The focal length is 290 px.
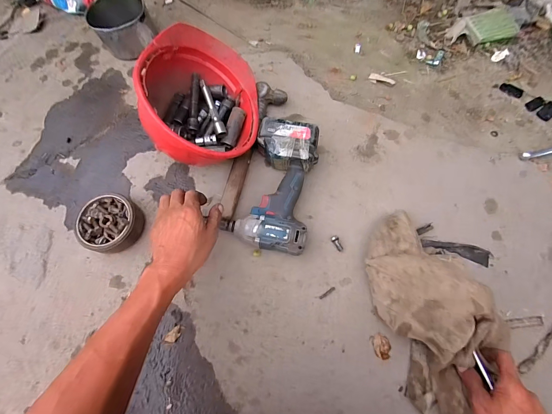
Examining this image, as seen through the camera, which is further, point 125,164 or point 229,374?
point 125,164

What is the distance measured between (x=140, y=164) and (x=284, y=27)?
501mm

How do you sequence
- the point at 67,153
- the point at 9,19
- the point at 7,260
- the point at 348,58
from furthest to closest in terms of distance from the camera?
the point at 9,19
the point at 348,58
the point at 67,153
the point at 7,260

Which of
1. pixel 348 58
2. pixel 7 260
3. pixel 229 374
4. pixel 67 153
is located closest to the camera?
pixel 229 374

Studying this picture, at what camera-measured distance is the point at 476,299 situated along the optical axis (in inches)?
15.78

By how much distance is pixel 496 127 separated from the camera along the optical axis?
2.049 feet

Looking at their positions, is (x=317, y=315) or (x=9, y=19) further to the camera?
(x=9, y=19)

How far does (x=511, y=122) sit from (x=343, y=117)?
36.3cm

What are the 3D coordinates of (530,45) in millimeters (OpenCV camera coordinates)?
(603, -383, 688)

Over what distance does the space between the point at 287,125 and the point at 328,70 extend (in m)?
0.25

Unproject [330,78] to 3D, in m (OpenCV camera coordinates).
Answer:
(0.127, -0.303, 0.683)

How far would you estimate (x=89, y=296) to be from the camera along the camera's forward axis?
518 millimetres

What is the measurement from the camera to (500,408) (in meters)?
0.37

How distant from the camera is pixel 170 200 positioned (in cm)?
46.0

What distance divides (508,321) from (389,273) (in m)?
0.22

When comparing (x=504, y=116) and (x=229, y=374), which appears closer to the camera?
(x=229, y=374)

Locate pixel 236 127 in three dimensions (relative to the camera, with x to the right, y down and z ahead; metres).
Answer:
(-0.078, -0.157, 0.570)

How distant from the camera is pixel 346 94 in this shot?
26.11 inches

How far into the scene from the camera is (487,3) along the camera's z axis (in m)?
0.71

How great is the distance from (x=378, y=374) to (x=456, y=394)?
0.359ft

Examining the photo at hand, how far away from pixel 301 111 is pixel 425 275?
411mm

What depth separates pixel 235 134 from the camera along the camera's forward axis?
57.2cm

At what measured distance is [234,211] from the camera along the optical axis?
1.831 feet
